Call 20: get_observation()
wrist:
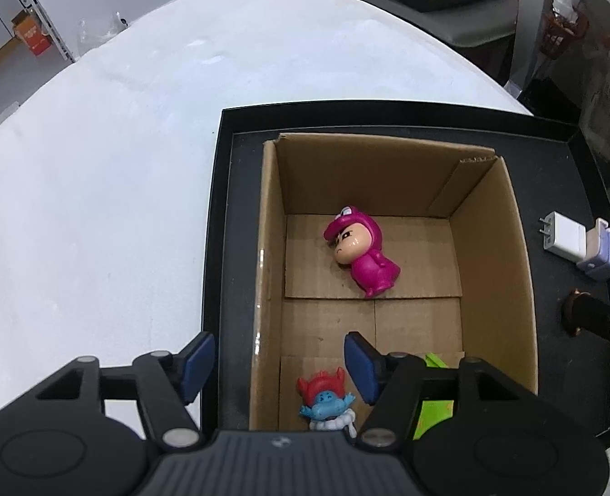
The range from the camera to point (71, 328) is two hundred fifty-five millimetres.
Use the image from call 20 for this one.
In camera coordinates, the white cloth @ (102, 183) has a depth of three hundred seventeen millimetres.
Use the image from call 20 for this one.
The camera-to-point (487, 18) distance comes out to four hundred seventy-seven millimetres.
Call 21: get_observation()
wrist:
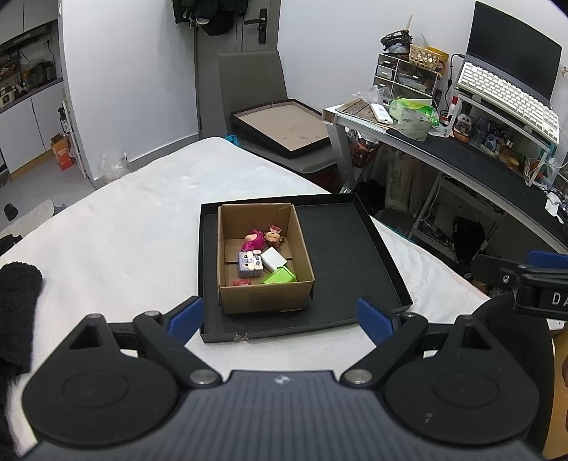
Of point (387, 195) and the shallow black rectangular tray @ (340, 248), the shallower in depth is the shallow black rectangular tray @ (340, 248).
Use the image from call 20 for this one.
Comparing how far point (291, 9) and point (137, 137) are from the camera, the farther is point (291, 9).
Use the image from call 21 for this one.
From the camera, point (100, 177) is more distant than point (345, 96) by three hundred eighty-eight millimetres.
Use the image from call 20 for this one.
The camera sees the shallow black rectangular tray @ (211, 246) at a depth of two hundred fifty-four millimetres.
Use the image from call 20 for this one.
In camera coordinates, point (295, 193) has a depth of two hundred forty-seven millimetres.
